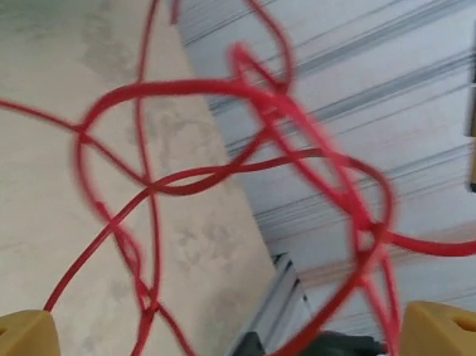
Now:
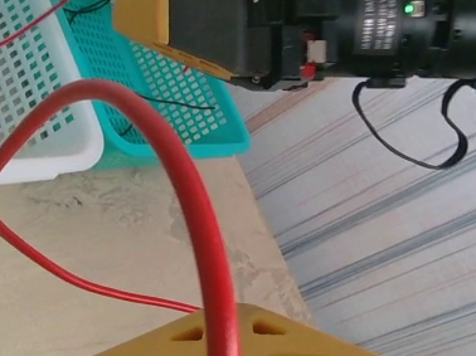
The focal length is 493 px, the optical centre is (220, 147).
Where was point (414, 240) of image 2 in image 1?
[353, 100]
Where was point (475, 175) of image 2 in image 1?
[426, 30]
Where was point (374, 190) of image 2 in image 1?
[316, 43]
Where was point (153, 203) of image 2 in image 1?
[60, 21]
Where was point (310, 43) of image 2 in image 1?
moved
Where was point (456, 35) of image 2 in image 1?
moved
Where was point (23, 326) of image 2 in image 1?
out of view
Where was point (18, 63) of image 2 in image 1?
out of view
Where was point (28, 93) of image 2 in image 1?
out of view
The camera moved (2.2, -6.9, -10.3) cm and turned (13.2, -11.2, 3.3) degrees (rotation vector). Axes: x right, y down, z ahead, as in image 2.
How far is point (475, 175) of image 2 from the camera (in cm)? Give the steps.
In image 1: (426, 30)
Lens distortion: small
With the camera's turn undone = (426, 30) rotated by (-13.2, 11.2, -3.3) degrees = (537, 125)
Parallax in x = 537 - 475 = 62 px
Pixels from centre = 537 - 220 = 317 px
Depth = (focal length · move right - pixels from centre · move ahead) / parallax = (493 · 2.2 - 317 · (-10.3)) / 62 = (1084.6 - (-3265.1)) / 62 = 4349.7 / 62 = 70.2 cm
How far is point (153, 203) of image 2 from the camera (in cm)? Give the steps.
In image 1: (60, 21)
Lens distortion: small
With the camera's turn undone = (60, 21) rotated by (-13.2, 11.2, -3.3) degrees = (161, 146)
Parallax in y = 146 - 203 = -57 px
Pixels from centre = 146 - 147 = -1 px
Depth = (focal length · move down - pixels from centre · move ahead) / parallax = (493 · (-6.9) - (-1) · (-10.3)) / (-57) = (-3401.7 - 10.3) / (-57) = -3412 / (-57) = 59.9 cm
